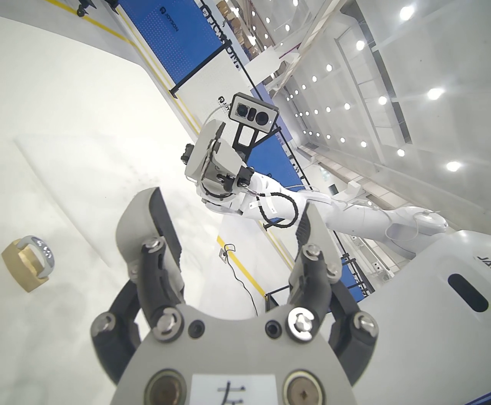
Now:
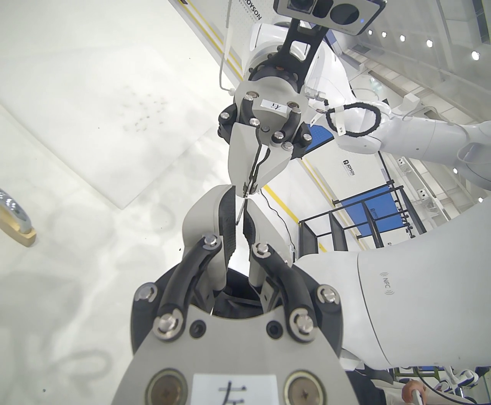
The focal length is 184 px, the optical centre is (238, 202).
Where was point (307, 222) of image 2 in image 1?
[273, 295]
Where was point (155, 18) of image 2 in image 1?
[157, 117]
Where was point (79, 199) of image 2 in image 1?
[78, 255]
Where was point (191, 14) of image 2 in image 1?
[179, 106]
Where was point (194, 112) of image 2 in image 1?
[179, 189]
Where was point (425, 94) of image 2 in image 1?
[364, 182]
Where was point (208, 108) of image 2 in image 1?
[190, 186]
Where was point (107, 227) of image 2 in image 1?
[96, 283]
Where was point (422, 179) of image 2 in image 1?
[374, 253]
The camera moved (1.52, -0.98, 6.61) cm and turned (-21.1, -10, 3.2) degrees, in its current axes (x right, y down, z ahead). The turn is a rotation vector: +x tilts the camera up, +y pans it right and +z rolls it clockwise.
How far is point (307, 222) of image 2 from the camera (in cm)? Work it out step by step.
In image 1: (273, 295)
Lens distortion: small
With the camera's turn undone = (273, 295) rotated by (21.1, 10, -3.2) degrees = (306, 220)
Shift in y = 220 - 222 = -2 px, too small to triangulate
Depth ~ 255.1 cm
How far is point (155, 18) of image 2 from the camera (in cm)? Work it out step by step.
In image 1: (157, 117)
Lens distortion: too large to triangulate
Depth ~ 39.3 cm
